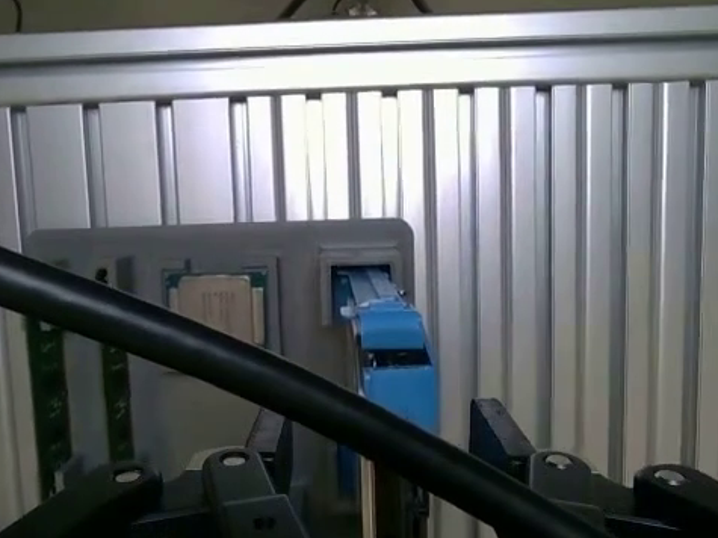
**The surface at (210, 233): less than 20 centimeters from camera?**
no

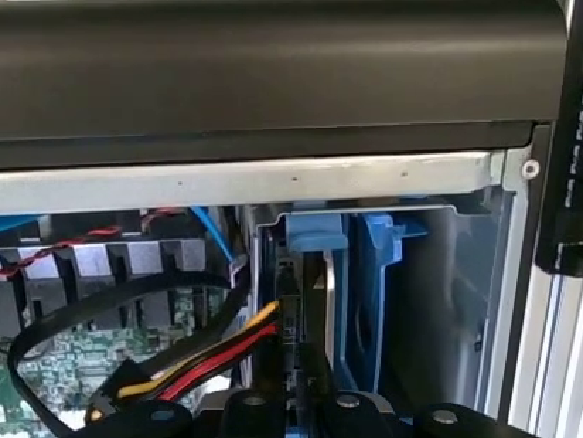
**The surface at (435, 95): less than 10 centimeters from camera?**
no

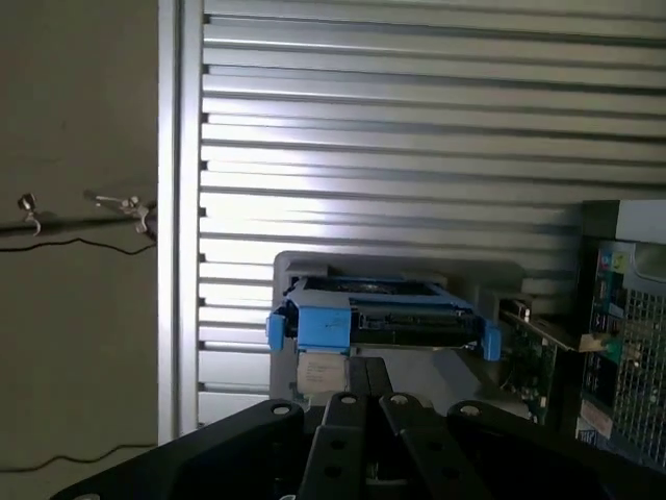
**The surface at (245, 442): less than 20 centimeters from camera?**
yes

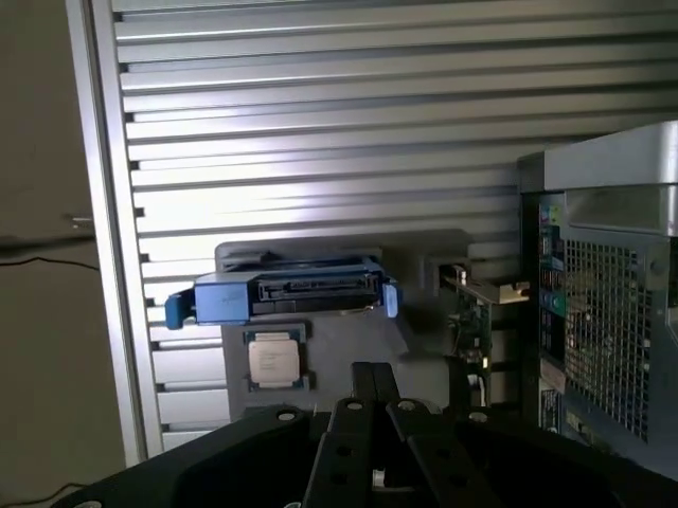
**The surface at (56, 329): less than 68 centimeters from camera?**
no

